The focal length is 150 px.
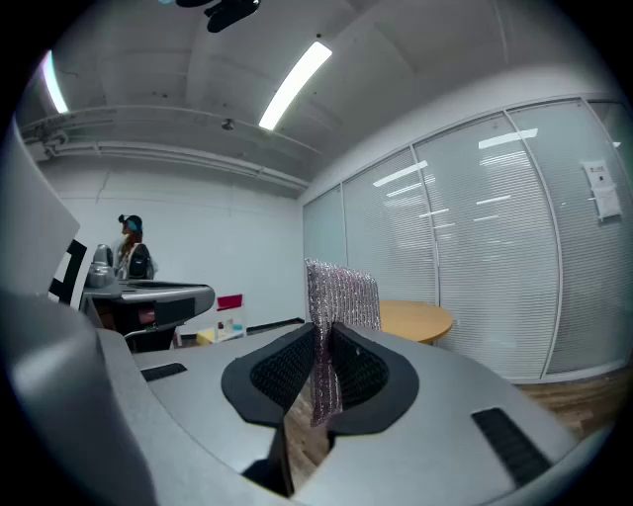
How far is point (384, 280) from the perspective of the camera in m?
1.558

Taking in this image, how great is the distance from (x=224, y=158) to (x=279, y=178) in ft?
3.355

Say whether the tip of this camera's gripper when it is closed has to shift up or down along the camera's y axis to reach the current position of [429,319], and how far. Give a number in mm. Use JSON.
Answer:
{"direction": "down", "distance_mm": 372}

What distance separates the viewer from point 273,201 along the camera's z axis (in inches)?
112.60

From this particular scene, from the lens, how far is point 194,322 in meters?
1.746

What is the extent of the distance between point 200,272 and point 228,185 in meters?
1.622

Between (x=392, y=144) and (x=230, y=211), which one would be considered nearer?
(x=392, y=144)

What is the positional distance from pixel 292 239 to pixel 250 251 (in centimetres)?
84.3

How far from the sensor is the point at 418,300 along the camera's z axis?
1.244 metres

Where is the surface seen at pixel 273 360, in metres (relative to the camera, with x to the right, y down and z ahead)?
(-0.025, 0.054, 0.062)

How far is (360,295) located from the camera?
0.411 feet

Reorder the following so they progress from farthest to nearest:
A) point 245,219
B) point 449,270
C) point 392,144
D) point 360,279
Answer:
1. point 245,219
2. point 392,144
3. point 449,270
4. point 360,279

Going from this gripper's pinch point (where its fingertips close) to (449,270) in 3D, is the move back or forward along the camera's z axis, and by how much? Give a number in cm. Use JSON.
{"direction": "forward", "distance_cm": 94.7}

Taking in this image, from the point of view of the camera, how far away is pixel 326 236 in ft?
7.783

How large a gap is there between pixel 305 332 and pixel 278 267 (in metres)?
2.754

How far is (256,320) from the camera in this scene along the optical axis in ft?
7.690

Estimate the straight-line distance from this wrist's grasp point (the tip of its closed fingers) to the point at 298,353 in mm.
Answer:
28

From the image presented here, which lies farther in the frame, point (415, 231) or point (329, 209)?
point (329, 209)

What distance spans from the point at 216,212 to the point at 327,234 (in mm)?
1963

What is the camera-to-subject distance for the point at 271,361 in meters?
0.061

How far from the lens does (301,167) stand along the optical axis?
3.112m

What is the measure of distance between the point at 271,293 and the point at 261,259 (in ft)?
2.081

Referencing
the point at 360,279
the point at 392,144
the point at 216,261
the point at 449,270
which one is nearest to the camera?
the point at 360,279

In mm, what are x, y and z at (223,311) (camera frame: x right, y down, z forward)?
(-924, 553, 1164)

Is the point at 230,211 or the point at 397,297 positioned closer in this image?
the point at 397,297

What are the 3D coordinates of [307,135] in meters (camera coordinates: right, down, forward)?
(-0.327, -2.280, 2.495)

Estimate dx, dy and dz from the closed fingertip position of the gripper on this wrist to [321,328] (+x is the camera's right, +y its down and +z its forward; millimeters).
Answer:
(6, 6, 1)
